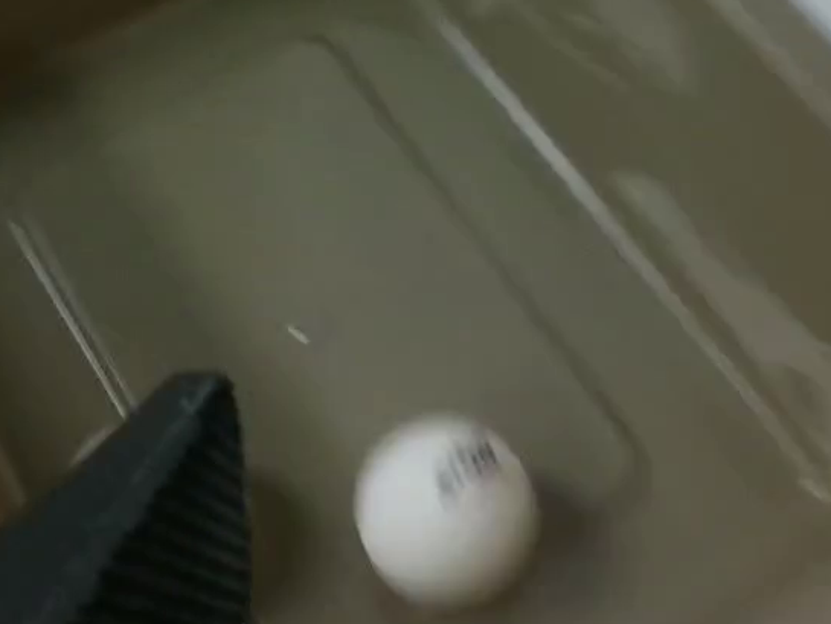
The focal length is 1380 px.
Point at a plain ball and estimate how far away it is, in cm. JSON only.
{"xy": [444, 495], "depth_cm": 29.7}
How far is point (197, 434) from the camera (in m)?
0.107
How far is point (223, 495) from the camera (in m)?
0.115
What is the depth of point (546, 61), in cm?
35.9
